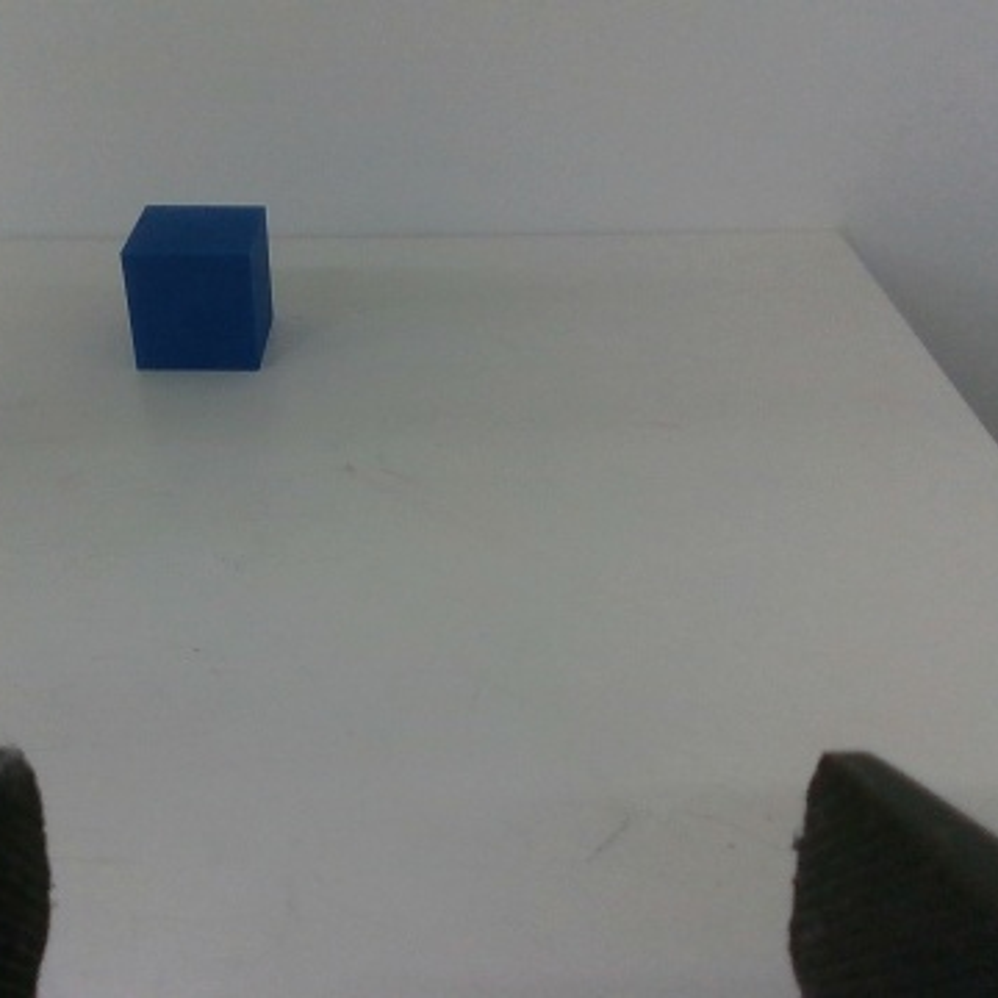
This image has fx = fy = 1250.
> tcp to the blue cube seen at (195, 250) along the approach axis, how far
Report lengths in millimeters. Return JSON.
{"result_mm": 392}
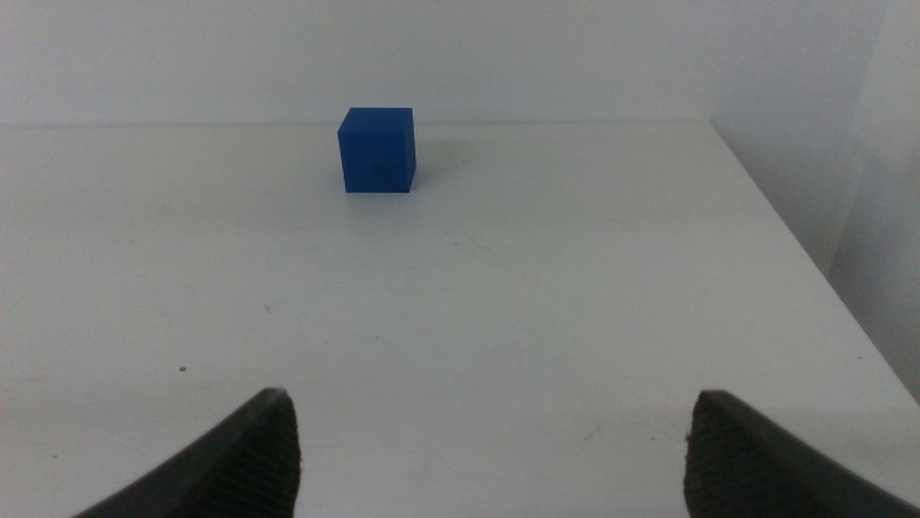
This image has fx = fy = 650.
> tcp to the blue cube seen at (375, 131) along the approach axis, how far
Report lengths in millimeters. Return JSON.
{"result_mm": 391}
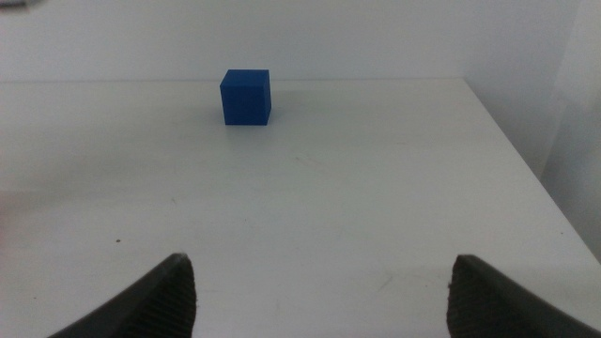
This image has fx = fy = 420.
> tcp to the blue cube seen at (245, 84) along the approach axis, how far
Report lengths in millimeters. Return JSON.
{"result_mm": 394}
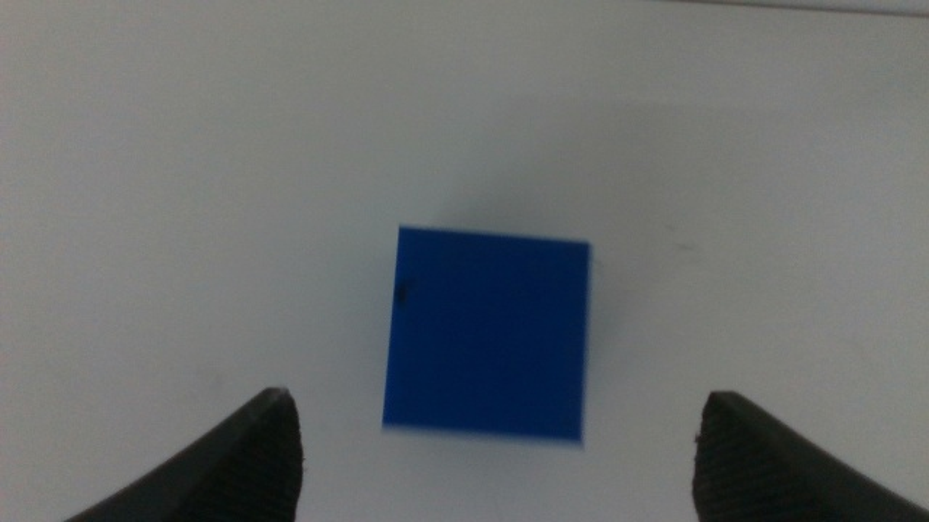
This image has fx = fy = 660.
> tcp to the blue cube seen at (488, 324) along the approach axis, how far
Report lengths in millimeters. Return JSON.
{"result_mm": 48}
